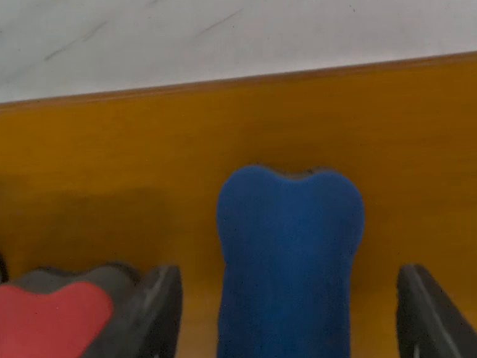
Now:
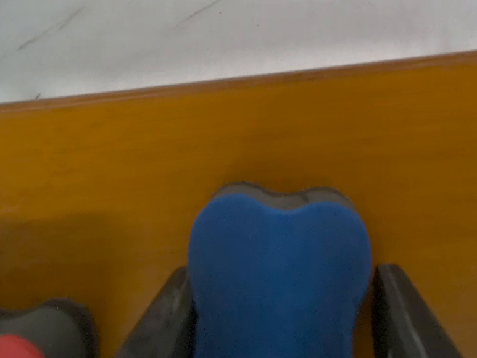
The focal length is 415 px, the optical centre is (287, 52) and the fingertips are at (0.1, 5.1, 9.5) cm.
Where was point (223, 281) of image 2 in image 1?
[243, 237]
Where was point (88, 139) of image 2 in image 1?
[139, 126]
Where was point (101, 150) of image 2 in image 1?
[150, 135]
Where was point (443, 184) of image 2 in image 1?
[437, 164]
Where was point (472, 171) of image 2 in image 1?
[462, 153]
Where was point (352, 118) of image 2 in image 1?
[360, 108]
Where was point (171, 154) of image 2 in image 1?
[210, 139]
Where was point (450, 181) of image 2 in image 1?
[442, 161]
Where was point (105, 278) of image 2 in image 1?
[151, 244]
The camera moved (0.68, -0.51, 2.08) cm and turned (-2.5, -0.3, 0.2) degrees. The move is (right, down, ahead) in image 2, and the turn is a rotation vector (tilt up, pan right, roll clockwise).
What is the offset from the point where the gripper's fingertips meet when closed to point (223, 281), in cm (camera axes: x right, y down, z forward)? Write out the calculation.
Match in image 1: (243, 237)
Lens distortion: small
Corrected for the turn = (243, 237) rotated by (2.5, 0.3, -0.2) degrees = (247, 216)
Shift in y = 216 - 281 = -65 px
Pixels from centre = 216 - 52 = 164 px
Depth = (focal length * move down - pixels from centre * move ahead) / shift = (415 * (-0.51) - 164 * 2.08) / (-65) = (-211.65 - 341.12) / (-65) = -552.77 / (-65) = 8.5 cm
Right of the camera: about -1.3 cm
Down from the camera: about 4.4 cm
Offset = (right, down, depth) - fingertips = (-1.3, 4.4, 8.5) - (0.1, 5.1, 9.5) = (-1.4, -0.7, -1.0) cm
Would closing now pinch that exact spot? maybe
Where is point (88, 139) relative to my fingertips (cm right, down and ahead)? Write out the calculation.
Match in image 1: (139, 126)
Lens distortion: small
Corrected for the turn = (139, 126) rotated by (2.5, 0.3, -0.2) degrees = (143, 108)
Shift in x = 143 - 88 = 55 px
Pixels from centre = 143 - 287 = -144 px
Depth = (focal length * move right - pixels from centre * move ahead) / shift = (415 * 0.68 - (-144) * 2.08) / 55 = (282.2 - (-299.52)) / 55 = 581.72 / 55 = 10.6 cm
Right of the camera = (x - centre x) * depth / focal length = (88 - 287) * 10.6 / 415 = -5.1 cm
Down from the camera = (y - centre y) * depth / focal length = (139 - 52) * 10.6 / 415 = 2.2 cm
Offset = (right, down, depth) - fingertips = (-5.1, 2.2, 10.6) - (0.1, 5.1, 9.5) = (-5.2, -2.9, 1.1) cm
Would closing now pinch that exact spot? no
